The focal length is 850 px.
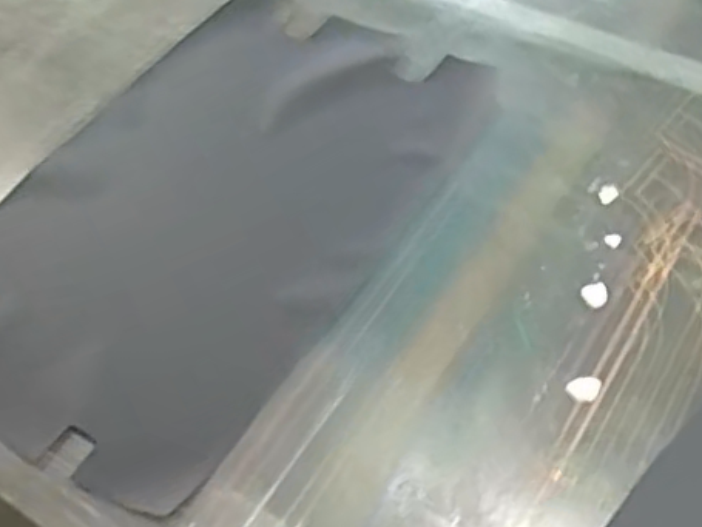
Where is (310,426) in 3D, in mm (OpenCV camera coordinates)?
(-27, 111, 587)

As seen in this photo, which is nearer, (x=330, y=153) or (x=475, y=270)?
(x=475, y=270)

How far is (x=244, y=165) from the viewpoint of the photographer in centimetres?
72.9

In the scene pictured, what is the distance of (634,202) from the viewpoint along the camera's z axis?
0.670m

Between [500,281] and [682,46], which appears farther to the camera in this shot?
[682,46]

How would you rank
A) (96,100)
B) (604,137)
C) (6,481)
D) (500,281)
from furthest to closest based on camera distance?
(96,100) > (604,137) > (500,281) > (6,481)

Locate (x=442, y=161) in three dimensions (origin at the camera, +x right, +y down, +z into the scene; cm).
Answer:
(7.7, -8.7, 71.8)

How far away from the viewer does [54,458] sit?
1.937 feet

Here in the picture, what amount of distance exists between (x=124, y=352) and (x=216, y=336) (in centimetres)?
7.1

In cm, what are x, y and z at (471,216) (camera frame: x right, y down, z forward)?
(9.7, -3.8, 68.5)

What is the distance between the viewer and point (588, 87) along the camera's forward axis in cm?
74.4

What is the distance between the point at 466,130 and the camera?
737 mm

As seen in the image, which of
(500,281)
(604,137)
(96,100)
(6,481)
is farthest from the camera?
(96,100)

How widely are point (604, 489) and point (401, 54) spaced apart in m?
0.437

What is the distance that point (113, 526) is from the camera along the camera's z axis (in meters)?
0.559

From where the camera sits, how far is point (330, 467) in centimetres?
57.1

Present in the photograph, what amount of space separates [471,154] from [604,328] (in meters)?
0.195

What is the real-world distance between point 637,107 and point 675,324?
0.213 m

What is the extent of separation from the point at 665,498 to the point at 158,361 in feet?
1.201

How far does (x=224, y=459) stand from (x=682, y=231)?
0.382m

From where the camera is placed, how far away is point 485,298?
640mm

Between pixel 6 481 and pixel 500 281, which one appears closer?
pixel 6 481

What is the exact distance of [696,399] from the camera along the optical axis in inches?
22.37
